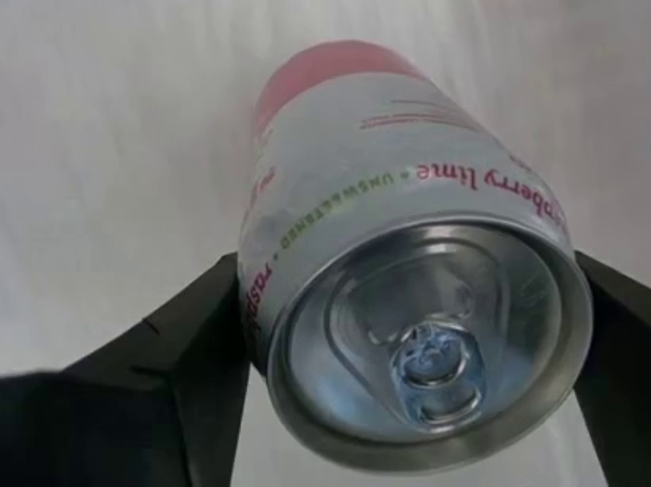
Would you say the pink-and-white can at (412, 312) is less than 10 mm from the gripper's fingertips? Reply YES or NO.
NO

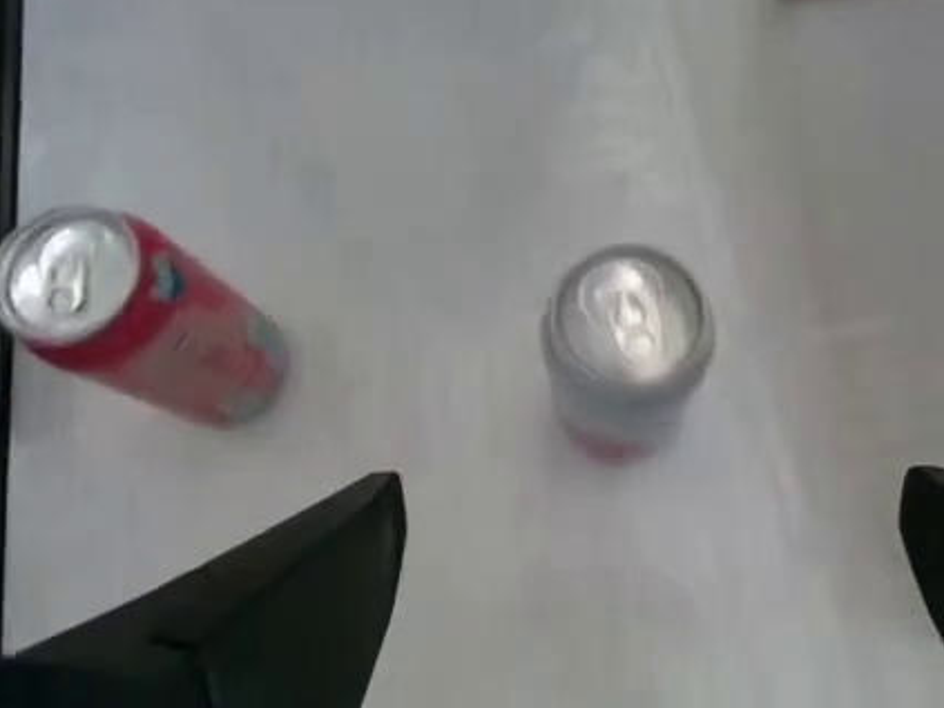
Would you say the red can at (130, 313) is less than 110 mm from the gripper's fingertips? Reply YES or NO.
NO

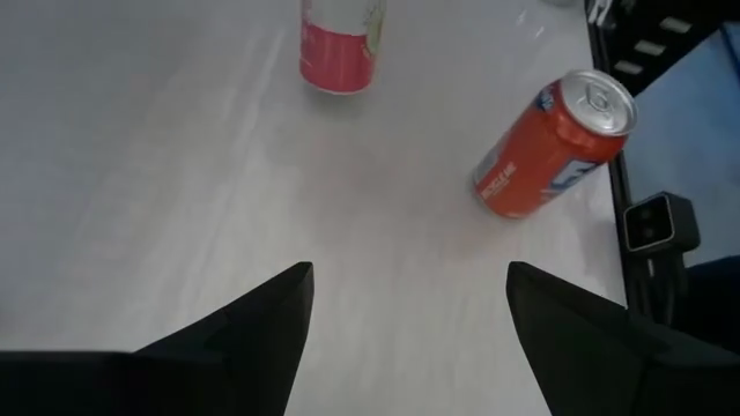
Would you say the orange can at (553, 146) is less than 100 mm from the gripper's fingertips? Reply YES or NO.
NO

